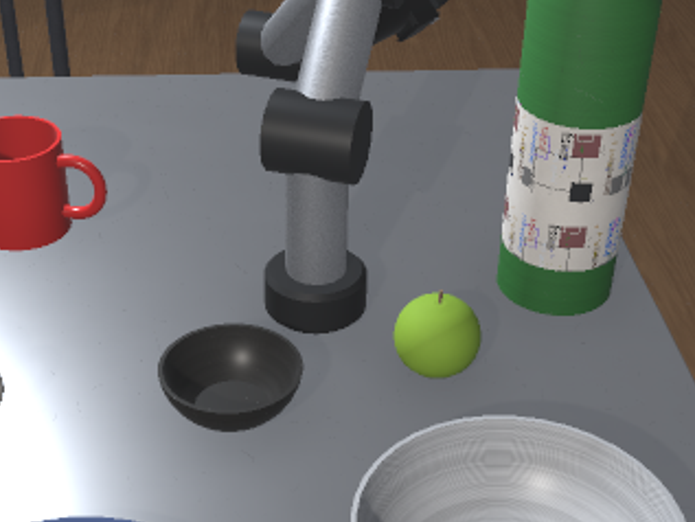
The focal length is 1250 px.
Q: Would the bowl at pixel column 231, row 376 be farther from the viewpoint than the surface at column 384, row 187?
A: no
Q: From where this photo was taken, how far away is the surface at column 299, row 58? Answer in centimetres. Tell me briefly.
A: Approximately 107.6 cm.
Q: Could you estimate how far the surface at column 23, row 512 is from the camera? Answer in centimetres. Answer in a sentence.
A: Its depth is about 75.1 cm.
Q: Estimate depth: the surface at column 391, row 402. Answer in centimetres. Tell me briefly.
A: Estimated at 84.5 cm.
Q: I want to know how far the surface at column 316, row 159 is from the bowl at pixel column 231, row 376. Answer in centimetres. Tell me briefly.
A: Looks like 15.9 cm.
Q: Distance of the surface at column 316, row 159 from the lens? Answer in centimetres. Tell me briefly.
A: Close to 83.3 cm.
